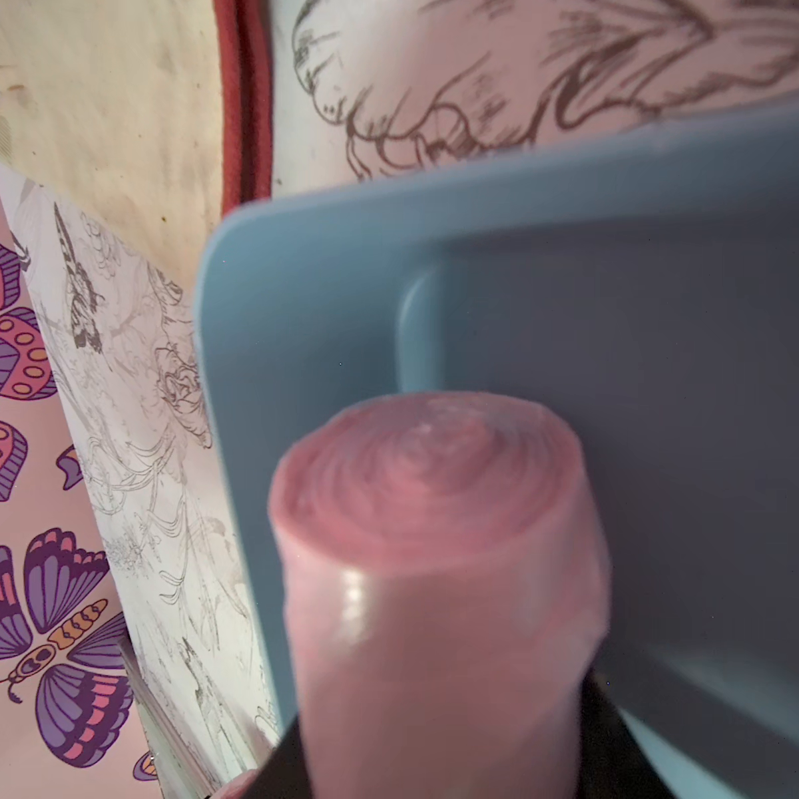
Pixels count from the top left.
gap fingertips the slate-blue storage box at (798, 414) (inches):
2.9
